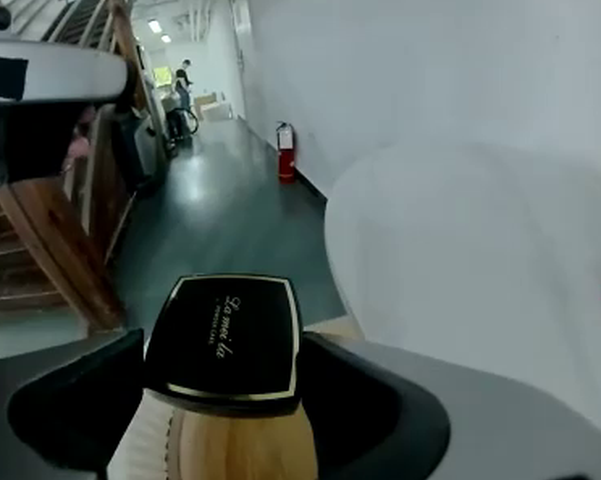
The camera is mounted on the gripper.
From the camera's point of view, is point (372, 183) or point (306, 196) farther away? point (306, 196)
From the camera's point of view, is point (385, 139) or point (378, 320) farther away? point (385, 139)
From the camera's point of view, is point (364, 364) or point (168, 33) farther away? point (168, 33)
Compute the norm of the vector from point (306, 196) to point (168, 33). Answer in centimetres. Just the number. 405.1
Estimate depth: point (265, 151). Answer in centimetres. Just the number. 252.2
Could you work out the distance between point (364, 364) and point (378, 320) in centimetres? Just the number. 6.6
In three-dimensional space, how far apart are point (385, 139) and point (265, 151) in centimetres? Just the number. 182.9
